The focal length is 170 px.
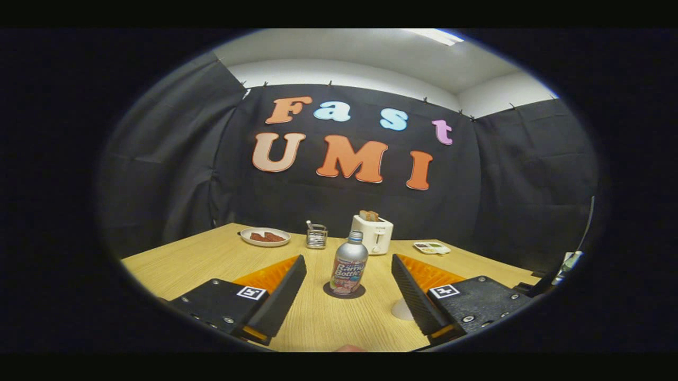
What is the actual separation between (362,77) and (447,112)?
2.450ft

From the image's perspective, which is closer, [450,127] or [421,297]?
[421,297]

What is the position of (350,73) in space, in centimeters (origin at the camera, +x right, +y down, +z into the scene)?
(5.7, -116.5, 107.3)

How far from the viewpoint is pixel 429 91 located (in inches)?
44.52

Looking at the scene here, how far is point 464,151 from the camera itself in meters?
0.975

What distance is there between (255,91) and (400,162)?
1.169m

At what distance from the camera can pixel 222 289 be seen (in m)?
0.068

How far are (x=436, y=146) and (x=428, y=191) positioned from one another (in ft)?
1.144

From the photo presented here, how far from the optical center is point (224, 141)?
0.899 m

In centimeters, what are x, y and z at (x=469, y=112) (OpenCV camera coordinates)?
(119.4, -92.9, 112.6)

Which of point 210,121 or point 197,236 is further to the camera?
point 210,121

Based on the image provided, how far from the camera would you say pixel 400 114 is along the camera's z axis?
37.90 inches

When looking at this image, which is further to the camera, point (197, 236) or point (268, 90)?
point (268, 90)

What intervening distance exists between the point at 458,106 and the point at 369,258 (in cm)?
170.8

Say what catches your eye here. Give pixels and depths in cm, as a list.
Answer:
- white toaster (373, 234): 62.6 cm
- dark round coaster (353, 295): 36.8 cm
- small white tray (431, 247): 74.0 cm
- wooden table (202, 259): 40.9 cm
- plate (266, 243): 62.6 cm
- small metal rack (316, 236): 69.1 cm

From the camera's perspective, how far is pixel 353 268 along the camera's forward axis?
1.138 feet

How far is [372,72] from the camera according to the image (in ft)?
3.569

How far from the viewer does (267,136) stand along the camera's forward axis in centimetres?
93.6
